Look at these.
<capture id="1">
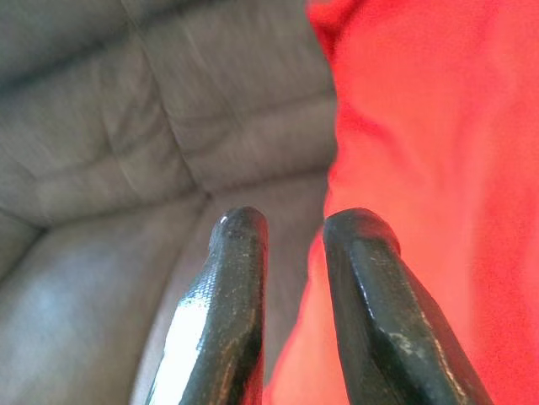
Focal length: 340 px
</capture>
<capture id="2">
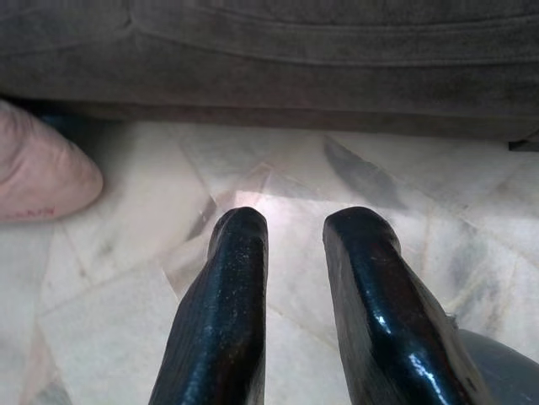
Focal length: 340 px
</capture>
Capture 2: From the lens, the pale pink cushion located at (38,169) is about 572 millimetres away.
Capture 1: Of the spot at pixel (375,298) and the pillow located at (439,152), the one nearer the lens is the spot at pixel (375,298).
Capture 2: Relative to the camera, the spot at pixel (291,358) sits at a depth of 623 millimetres.
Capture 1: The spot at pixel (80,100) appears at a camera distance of 654 millimetres.
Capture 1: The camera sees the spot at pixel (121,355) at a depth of 475 millimetres.
